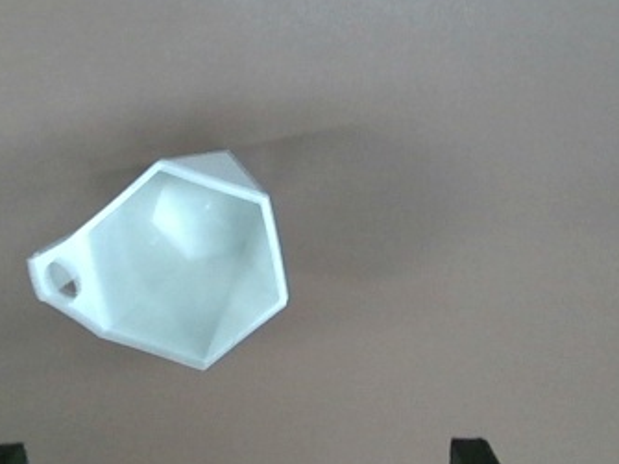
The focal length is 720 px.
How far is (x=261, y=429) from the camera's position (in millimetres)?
411

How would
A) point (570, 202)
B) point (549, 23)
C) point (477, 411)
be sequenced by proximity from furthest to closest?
point (477, 411), point (570, 202), point (549, 23)

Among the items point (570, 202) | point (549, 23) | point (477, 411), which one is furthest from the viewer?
point (477, 411)

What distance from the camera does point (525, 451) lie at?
41.9 cm

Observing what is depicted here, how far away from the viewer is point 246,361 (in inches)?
15.75

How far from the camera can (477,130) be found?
0.37 metres

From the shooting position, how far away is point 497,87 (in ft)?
1.19

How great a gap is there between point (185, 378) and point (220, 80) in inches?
6.52

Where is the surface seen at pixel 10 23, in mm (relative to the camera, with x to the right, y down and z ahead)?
(-150, -105, 347)

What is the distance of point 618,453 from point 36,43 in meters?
0.39

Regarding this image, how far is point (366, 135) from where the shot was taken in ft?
1.21

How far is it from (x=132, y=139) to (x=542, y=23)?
0.22m

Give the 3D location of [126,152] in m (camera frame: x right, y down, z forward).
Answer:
(-0.095, -0.041, 0.367)

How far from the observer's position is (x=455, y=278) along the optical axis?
0.39 m

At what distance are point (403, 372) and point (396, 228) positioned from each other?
8.3cm

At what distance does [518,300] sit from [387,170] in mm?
103

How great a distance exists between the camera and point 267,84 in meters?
0.36

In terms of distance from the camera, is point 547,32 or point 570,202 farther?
point 570,202

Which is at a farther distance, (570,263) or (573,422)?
(573,422)

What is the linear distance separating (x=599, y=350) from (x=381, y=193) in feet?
0.50

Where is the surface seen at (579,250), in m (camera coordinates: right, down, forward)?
(0.144, 0.010, 0.388)

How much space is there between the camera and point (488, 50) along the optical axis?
0.36 metres

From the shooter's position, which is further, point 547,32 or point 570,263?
point 570,263
